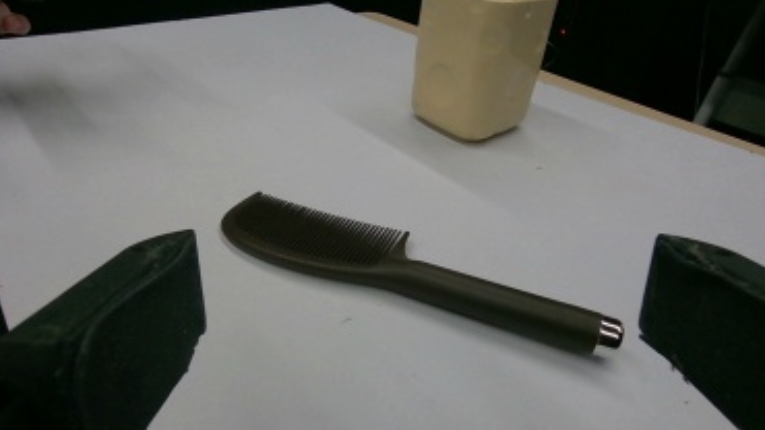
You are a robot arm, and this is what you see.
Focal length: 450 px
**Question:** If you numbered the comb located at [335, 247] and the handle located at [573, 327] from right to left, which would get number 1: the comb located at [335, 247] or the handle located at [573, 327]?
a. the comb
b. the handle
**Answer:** b

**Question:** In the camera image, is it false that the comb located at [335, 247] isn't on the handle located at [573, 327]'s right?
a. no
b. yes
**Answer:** a

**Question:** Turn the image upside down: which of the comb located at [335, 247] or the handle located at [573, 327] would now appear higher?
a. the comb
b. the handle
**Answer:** b

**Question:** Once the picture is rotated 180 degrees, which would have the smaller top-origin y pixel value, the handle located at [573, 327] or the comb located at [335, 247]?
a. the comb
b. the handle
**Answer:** b

